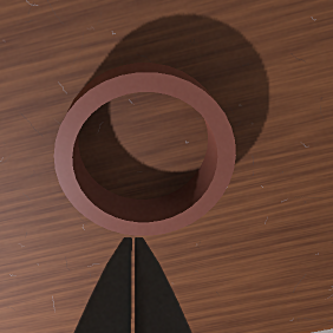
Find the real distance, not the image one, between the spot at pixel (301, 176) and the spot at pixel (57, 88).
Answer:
approximately 15.6 centimeters
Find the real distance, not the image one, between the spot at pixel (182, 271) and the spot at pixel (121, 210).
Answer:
approximately 7.6 centimeters
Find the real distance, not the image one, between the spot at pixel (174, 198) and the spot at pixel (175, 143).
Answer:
approximately 3.4 centimeters
